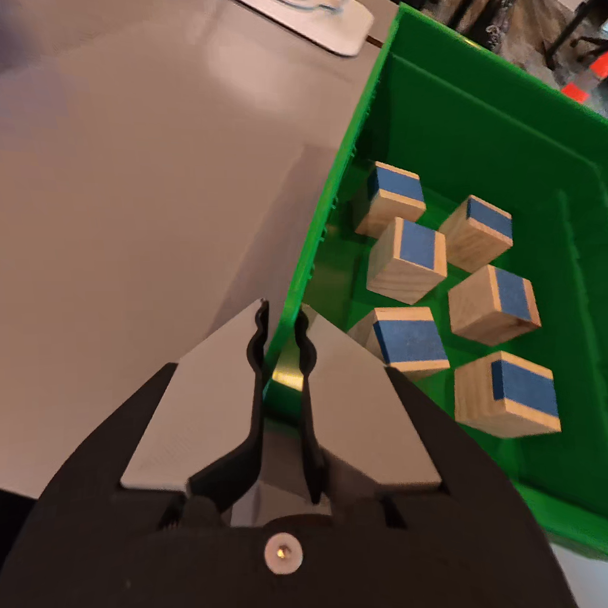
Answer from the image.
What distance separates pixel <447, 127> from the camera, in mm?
293
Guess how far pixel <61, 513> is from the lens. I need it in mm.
52
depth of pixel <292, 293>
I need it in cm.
11.4
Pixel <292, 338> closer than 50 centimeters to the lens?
yep
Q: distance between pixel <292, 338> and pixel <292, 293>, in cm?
8.9
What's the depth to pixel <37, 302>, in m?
0.164
